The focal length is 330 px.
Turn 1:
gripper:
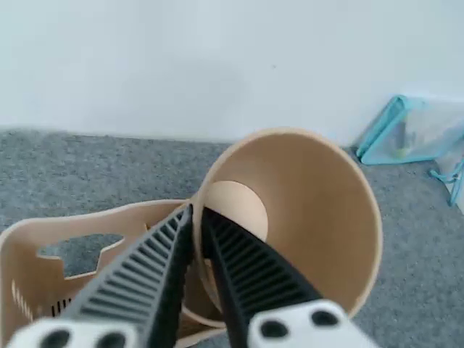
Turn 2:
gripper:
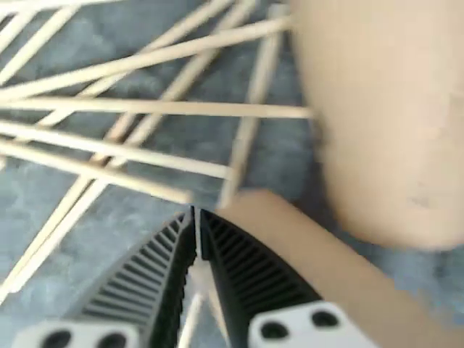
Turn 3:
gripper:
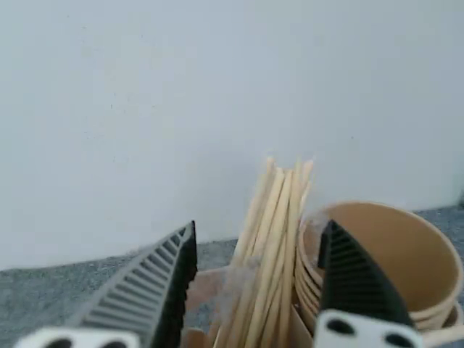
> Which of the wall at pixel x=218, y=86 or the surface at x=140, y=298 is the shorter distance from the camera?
The surface at x=140, y=298.
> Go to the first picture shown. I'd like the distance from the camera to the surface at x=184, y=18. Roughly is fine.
12 in.
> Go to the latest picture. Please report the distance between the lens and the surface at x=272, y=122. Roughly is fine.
15 in.
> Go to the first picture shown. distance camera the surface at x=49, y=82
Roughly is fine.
14 in.
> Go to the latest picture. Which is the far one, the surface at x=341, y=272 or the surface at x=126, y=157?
The surface at x=126, y=157.
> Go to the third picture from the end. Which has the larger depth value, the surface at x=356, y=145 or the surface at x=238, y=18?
The surface at x=356, y=145.
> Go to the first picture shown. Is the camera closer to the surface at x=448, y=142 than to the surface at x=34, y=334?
No.
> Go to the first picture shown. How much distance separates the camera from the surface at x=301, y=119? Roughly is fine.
18 in.
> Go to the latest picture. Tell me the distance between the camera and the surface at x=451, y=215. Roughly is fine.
18 in.
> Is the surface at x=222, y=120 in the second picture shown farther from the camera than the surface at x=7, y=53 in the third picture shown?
No.
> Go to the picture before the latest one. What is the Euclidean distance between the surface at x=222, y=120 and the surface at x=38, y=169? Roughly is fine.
4 in.
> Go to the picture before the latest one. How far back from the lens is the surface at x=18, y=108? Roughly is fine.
6 in.
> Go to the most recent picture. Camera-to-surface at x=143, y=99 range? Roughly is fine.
13 in.
